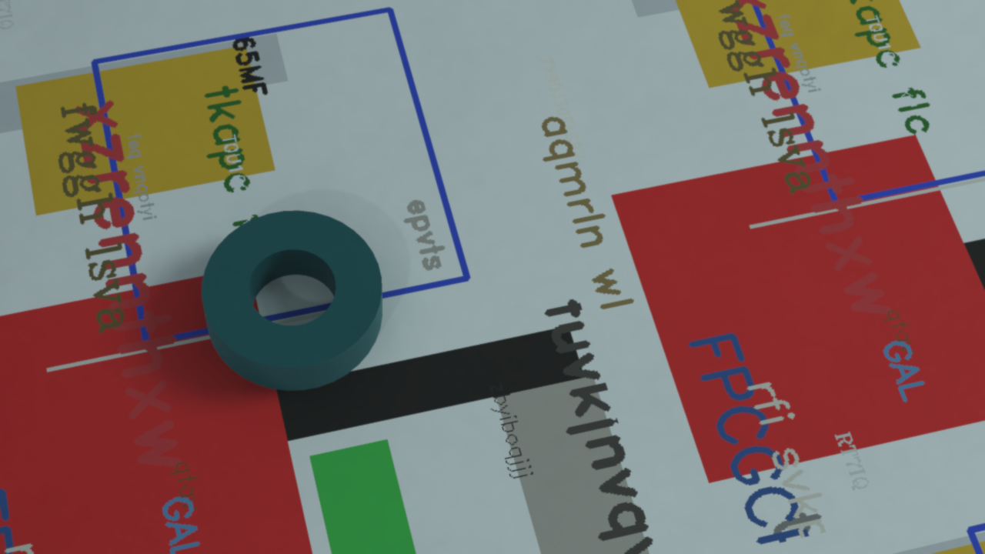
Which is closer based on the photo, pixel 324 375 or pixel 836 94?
pixel 324 375

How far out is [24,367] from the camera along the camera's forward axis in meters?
0.661

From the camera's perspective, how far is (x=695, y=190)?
712 mm

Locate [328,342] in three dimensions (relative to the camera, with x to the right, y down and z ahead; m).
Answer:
(-0.059, 0.024, 0.650)

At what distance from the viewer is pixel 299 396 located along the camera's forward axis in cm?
66.0

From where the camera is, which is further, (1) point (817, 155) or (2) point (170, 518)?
(1) point (817, 155)

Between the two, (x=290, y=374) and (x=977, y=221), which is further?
(x=977, y=221)

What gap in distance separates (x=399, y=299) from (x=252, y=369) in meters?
0.065

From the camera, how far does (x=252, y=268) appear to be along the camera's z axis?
0.664m

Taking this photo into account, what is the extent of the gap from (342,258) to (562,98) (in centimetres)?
12.4

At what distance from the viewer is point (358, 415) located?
658 mm

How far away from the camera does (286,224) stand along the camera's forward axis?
0.674 m

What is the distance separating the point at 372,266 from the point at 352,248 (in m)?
0.011

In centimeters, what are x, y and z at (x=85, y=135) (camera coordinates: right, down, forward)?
(-16.1, -5.6, 71.2)

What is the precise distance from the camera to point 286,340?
65.0 cm

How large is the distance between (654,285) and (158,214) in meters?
0.193

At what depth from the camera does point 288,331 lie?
652mm

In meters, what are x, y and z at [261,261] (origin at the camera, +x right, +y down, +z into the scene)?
(-0.085, -0.006, 0.666)

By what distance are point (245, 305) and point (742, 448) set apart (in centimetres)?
18.9

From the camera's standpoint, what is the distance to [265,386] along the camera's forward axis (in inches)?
26.04

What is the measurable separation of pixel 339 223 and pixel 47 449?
0.134 metres
